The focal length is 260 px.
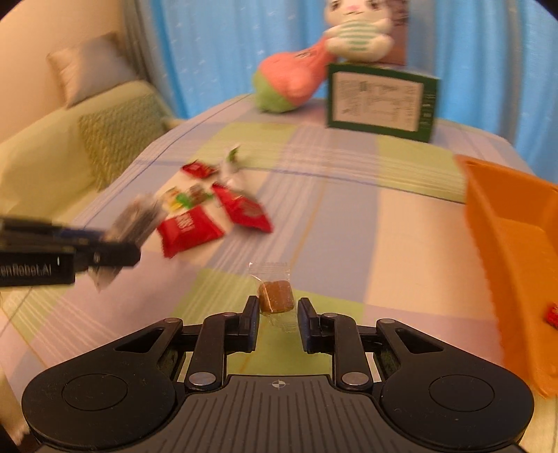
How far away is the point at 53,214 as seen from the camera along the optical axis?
888 millimetres

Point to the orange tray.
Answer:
(502,223)

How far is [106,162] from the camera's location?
930mm

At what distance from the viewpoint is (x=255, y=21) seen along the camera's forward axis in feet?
2.219

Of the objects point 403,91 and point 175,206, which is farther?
point 403,91

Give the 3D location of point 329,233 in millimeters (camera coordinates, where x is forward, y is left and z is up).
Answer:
(258, -52, 8)

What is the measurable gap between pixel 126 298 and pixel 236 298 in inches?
4.30

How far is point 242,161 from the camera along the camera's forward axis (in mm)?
374

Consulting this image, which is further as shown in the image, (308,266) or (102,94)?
(102,94)

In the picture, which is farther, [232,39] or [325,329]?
[232,39]

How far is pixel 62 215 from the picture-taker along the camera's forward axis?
916 mm

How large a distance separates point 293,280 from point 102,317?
0.184 meters

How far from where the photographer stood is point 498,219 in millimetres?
249

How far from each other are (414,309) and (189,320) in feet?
0.602

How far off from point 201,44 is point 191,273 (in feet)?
3.825

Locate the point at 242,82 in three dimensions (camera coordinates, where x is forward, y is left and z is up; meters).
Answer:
(0.934, 0.145, 0.659)

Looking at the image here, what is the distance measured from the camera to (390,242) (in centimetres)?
24.2

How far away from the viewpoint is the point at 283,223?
272 millimetres
